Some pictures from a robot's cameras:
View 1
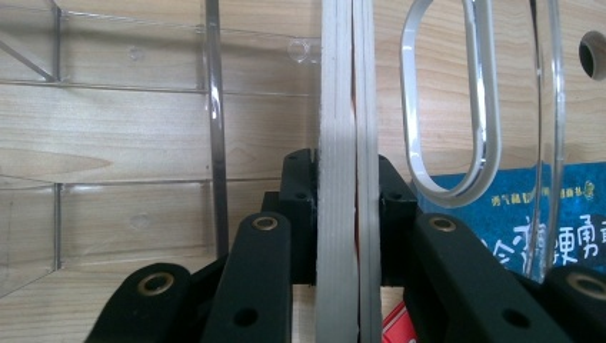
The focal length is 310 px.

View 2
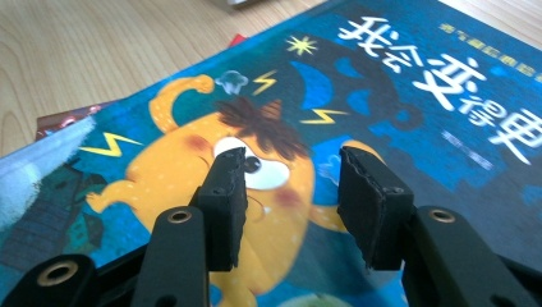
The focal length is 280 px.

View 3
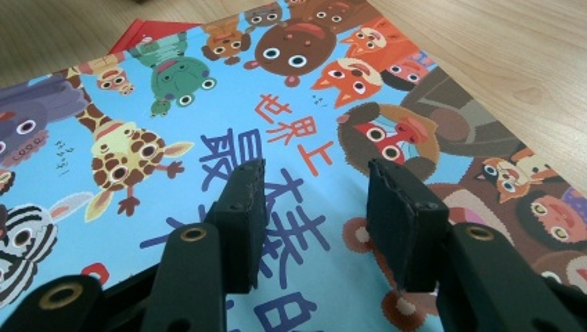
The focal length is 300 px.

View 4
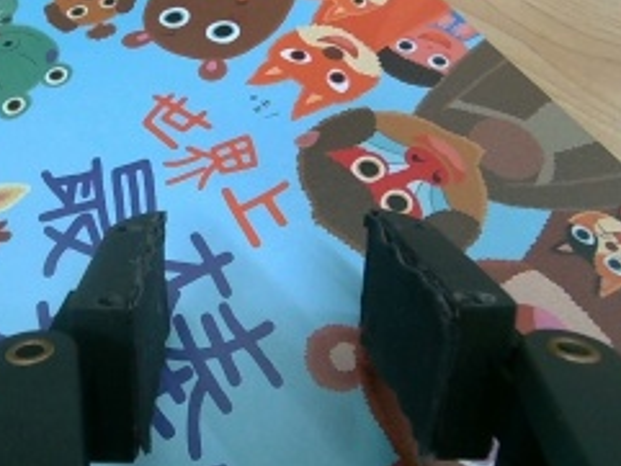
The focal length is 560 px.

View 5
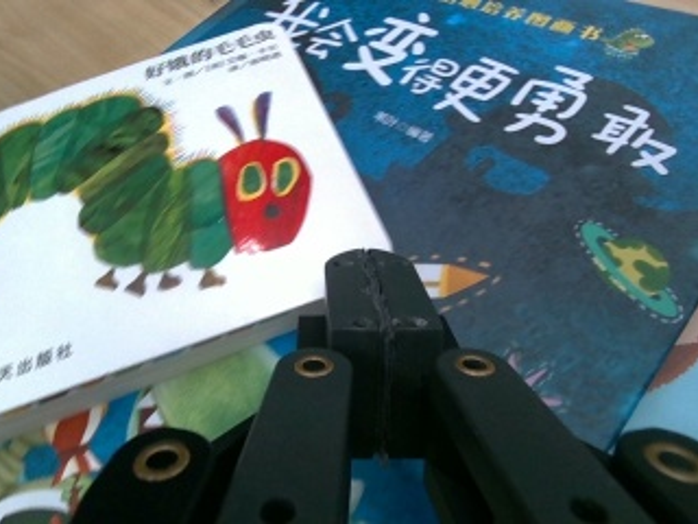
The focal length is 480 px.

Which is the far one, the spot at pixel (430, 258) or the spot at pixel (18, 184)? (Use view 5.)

spot at pixel (18, 184)

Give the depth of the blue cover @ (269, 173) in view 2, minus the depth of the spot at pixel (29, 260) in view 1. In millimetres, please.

-51

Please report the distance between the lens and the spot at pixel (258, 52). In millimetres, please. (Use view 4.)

151

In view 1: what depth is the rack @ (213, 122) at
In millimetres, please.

198

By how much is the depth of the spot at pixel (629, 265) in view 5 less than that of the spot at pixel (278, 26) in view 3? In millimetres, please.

55

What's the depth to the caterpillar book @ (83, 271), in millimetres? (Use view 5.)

128

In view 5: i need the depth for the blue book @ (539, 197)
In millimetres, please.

134

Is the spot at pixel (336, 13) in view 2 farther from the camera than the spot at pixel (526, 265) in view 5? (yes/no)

yes

